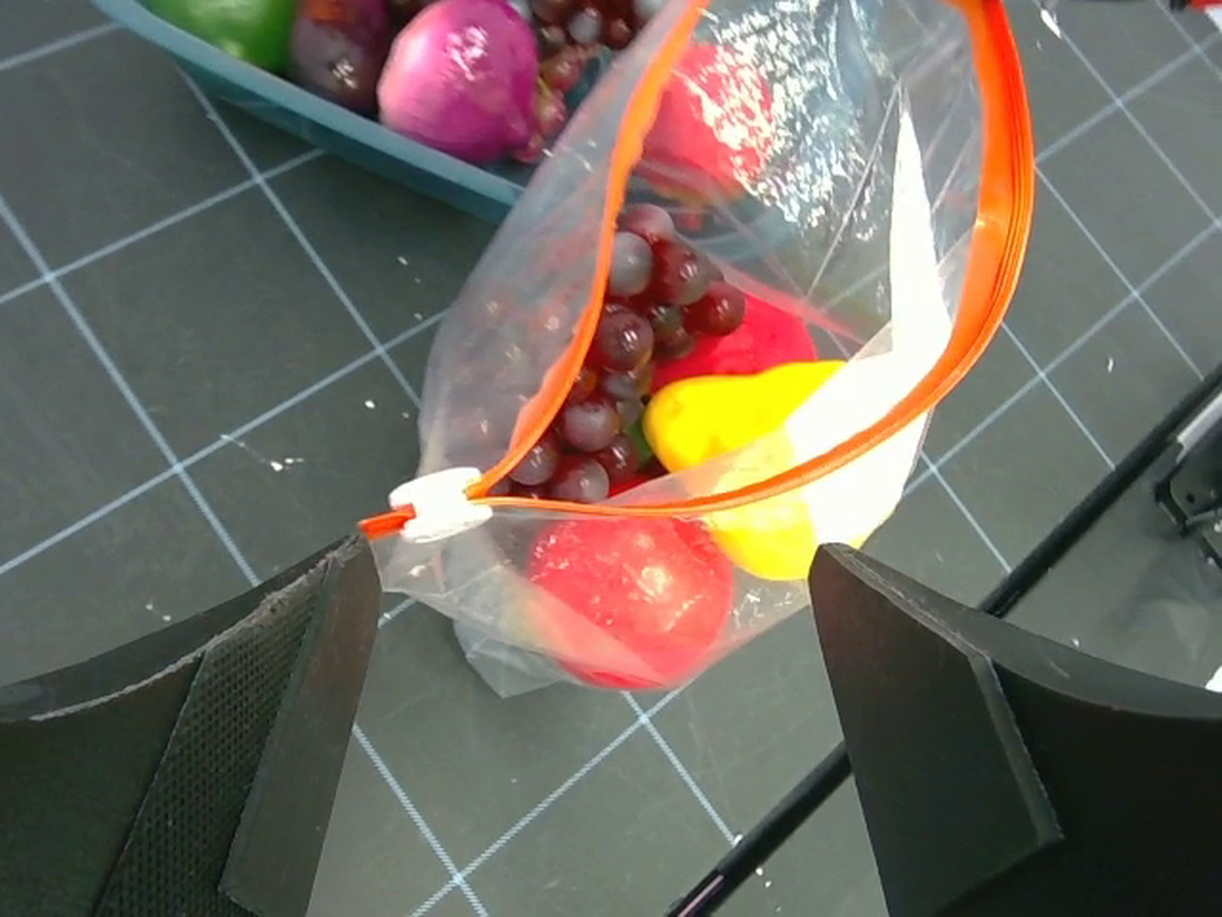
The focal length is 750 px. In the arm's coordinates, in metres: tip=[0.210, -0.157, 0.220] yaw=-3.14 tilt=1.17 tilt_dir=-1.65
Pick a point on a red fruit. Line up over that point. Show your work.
Red fruit: pixel (642, 587)
Going straight down, the gripper lands at: (535, 605)
Offset right in the image ≈ 0.034 m
Offset up in the image ≈ 0.006 m
Image right, in the arm's axes = (cos(yaw), sin(yaw)) = (cos(-3.14), sin(-3.14)) = (-1.000, -0.002)
Image up, in the arm's axes = (-sin(yaw), cos(yaw)) = (0.002, -1.000)
Move = offset right × image right + offset up × image up = 0.034 × (-1.000, -0.002) + 0.006 × (0.002, -1.000) = (-0.034, -0.006) m
New position = tip + move = (0.210, -0.157) + (-0.034, -0.006) = (0.176, -0.163) m
Length of the move = √((-0.034)² + (-0.006)²) = 0.035 m
Already lined up (within 0.02 m)? 0.035 ≥ 0.02, so no
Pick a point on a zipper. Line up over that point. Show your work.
Zipper: pixel (1012, 115)
Going straight down, the gripper lands at: (535, 605)
Offset right in the image ≈ 0.108 m
Offset up in the image ≈ 0.118 m
Image right, in the arm's axes = (cos(yaw), sin(yaw)) = (cos(-3.14), sin(-3.14)) = (-1.000, -0.002)
Image up, in the arm's axes = (-sin(yaw), cos(yaw)) = (0.002, -1.000)
Move = offset right × image right + offset up × image up = 0.108 × (-1.000, -0.002) + 0.118 × (0.002, -1.000) = (-0.108, -0.118) m
New position = tip + move = (0.210, -0.157) + (-0.108, -0.118) = (0.102, -0.275) m
Length of the move = √((-0.108)² + (-0.118)²) = 0.160 m
Already lined up (within 0.02 m)? 0.160 ≥ 0.02, so no
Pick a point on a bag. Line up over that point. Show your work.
Bag: pixel (833, 148)
Going straight down, the gripper lands at: (535, 605)
Offset right in the image ≈ 0.084 m
Offset up in the image ≈ 0.141 m
Image right, in the arm's axes = (cos(yaw), sin(yaw)) = (cos(-3.14), sin(-3.14)) = (-1.000, -0.002)
Image up, in the arm's axes = (-sin(yaw), cos(yaw)) = (0.002, -1.000)
Move = offset right × image right + offset up × image up = 0.084 × (-1.000, -0.002) + 0.141 × (0.002, -1.000) = (-0.084, -0.141) m
New position = tip + move = (0.210, -0.157) + (-0.084, -0.141) = (0.126, -0.298) m
Length of the move = √((-0.084)² + (-0.141)²) = 0.164 m
Already lined up (within 0.02 m)? 0.164 ≥ 0.02, so no
